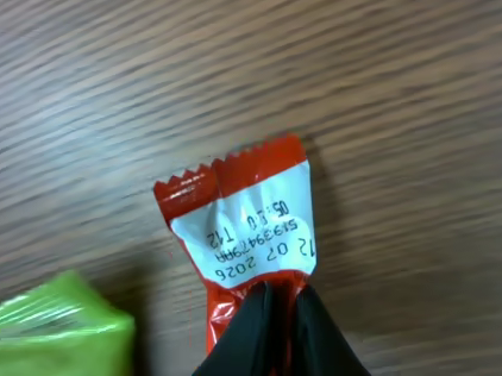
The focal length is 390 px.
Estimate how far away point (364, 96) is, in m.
0.090
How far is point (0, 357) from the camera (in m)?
0.100
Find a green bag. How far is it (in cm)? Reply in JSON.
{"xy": [55, 333], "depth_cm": 9.8}
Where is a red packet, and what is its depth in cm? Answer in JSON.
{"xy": [234, 205], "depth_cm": 8.9}
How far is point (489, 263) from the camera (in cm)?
8.9
